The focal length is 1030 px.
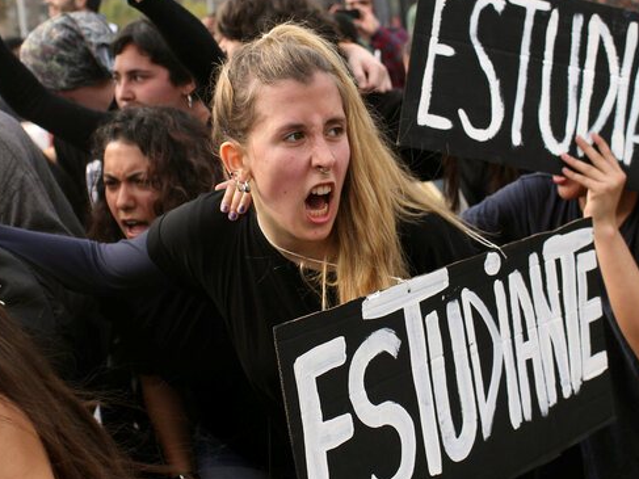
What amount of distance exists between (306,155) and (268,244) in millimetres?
237

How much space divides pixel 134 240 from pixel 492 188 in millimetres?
1674

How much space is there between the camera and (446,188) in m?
4.13

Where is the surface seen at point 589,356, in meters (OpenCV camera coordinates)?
(0.63, 0.27, 2.43)

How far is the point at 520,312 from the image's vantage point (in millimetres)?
2265

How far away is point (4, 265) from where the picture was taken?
7.16ft

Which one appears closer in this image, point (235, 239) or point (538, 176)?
point (235, 239)

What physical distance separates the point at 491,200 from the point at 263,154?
1082mm

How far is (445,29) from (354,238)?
65 centimetres

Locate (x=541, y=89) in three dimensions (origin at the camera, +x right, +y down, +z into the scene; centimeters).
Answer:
(56, -38, 263)

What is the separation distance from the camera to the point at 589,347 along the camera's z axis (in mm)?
2432

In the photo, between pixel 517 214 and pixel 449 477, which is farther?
pixel 517 214

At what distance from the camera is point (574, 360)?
239cm

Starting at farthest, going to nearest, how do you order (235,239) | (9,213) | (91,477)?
(9,213) → (235,239) → (91,477)

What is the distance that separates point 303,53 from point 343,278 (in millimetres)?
491

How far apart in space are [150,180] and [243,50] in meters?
0.69

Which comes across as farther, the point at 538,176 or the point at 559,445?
the point at 538,176

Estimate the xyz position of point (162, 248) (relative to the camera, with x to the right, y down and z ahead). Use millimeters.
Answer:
(-369, 22, 2393)

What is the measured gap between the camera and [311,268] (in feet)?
7.35

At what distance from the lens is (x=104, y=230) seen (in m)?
3.01

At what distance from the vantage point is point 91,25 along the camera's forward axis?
407 cm

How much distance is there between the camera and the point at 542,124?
2.61 m

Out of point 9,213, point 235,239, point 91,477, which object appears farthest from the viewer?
point 9,213
